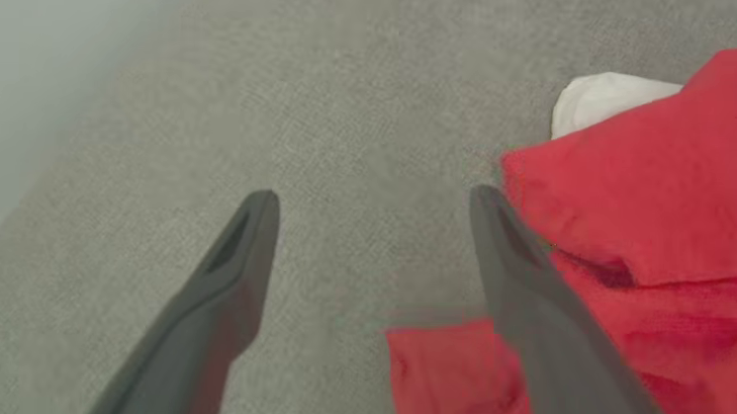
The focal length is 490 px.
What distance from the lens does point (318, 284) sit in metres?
0.249

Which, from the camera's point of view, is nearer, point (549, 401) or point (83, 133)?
point (549, 401)

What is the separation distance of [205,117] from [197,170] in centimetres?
3.6

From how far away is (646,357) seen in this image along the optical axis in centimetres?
17.5

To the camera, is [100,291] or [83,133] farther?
[83,133]

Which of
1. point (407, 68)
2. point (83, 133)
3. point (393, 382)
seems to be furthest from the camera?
point (83, 133)

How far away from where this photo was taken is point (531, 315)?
0.074 m

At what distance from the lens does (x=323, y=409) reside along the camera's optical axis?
0.232m

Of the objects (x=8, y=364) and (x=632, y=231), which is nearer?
(x=632, y=231)

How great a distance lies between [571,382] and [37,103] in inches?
21.39

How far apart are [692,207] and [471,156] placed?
0.109m

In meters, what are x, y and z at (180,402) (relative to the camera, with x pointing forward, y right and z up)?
(0.066, -0.024, -0.025)

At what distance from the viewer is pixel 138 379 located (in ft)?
0.218

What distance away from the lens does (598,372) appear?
0.203ft

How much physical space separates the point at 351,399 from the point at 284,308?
55 millimetres

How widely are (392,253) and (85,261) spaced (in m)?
0.180

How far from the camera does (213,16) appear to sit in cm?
32.9

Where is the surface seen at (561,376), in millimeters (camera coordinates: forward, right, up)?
(65, 26, -23)

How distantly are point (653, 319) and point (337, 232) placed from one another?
0.486ft

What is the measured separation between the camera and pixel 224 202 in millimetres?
275

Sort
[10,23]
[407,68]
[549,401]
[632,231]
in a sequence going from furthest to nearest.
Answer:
[10,23], [407,68], [632,231], [549,401]

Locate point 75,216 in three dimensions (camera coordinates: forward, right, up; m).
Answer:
(0.302, -0.177, -0.006)

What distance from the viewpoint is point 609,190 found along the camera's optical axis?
18.6 centimetres
